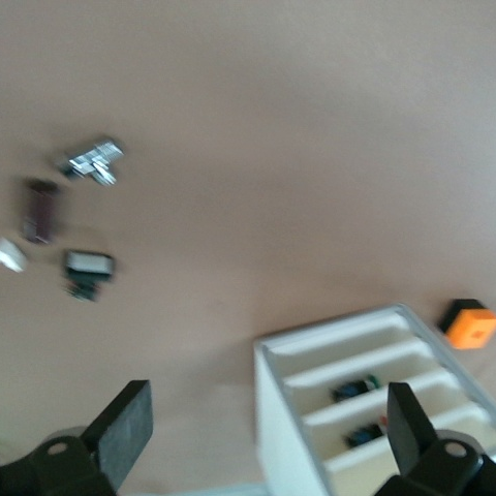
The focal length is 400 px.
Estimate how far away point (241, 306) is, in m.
0.602
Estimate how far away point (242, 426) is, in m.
0.786
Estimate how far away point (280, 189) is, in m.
0.512
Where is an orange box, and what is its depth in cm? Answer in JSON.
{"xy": [469, 324], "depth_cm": 77.0}
